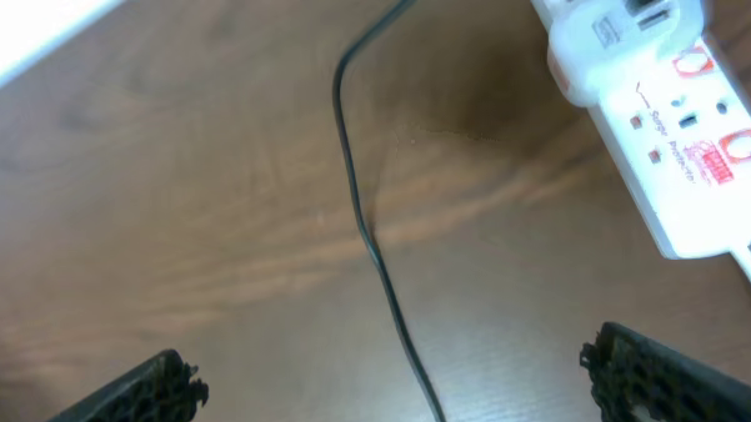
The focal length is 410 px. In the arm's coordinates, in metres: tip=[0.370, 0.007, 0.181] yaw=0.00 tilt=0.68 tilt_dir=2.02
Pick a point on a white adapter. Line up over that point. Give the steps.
White adapter: pixel (611, 35)
Going straight down, the gripper lands at: (468, 322)
Error right in the image ≈ 0.084 m
Error up in the image ≈ 0.149 m
Image right, in the arm's axes = (cos(yaw), sin(yaw)) = (cos(0.00), sin(0.00)) = (1.000, 0.000)
Image up, in the arm's axes = (-sin(yaw), cos(yaw)) = (0.000, 1.000)
Move = error right × image right + error up × image up = 0.084 × (1.000, 0.000) + 0.149 × (0.000, 1.000) = (0.084, 0.149) m
Goal = tip + move = (0.370, 0.007) + (0.084, 0.149) = (0.454, 0.156) m
Length of the move = √(0.084² + 0.149²) = 0.171 m
Lined up to begin with (within 0.02 m)? 0.171 ≥ 0.02, so no
